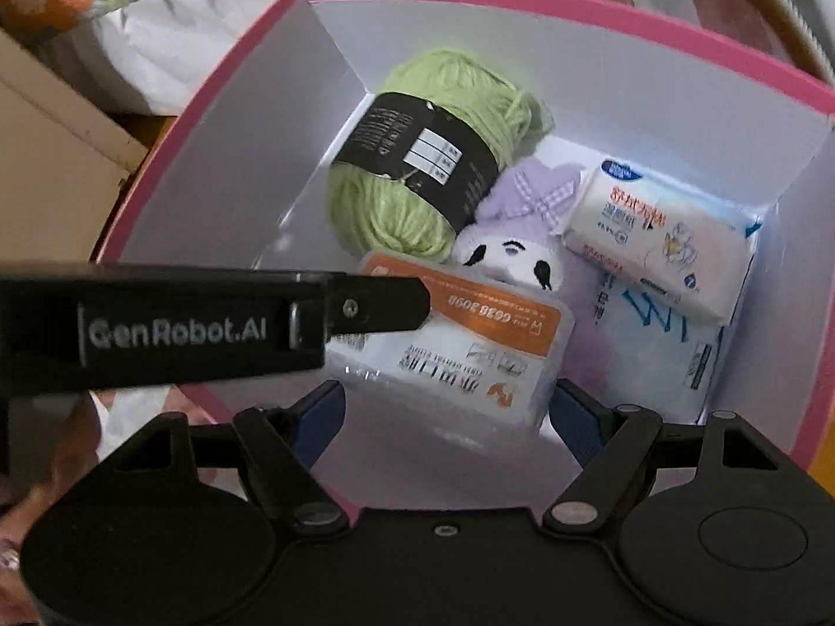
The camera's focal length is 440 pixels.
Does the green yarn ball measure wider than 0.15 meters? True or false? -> false
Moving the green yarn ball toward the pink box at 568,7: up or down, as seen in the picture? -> up
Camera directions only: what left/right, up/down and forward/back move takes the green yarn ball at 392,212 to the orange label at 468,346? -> right 0.029 meters, down 0.049 meters and back 0.063 meters
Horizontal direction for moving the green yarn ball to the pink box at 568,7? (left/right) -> right
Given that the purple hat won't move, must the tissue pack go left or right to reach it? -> left
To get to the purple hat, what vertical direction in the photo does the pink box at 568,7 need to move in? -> down
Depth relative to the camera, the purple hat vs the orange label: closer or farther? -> farther
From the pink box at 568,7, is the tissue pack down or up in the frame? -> down
